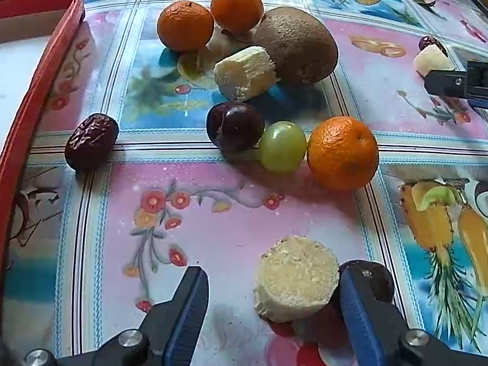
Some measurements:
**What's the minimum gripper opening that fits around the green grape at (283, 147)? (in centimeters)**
I'd put it at 2.2 centimeters.

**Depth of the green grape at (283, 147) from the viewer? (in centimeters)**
Approximately 15.4 centimeters.

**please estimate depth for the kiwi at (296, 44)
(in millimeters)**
173 millimeters or so.

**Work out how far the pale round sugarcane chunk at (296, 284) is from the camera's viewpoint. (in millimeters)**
118 millimeters from the camera.

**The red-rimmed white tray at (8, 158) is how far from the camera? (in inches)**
I'd say 4.4 inches.

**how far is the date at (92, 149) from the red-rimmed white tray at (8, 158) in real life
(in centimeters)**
Just about 4.2 centimeters.

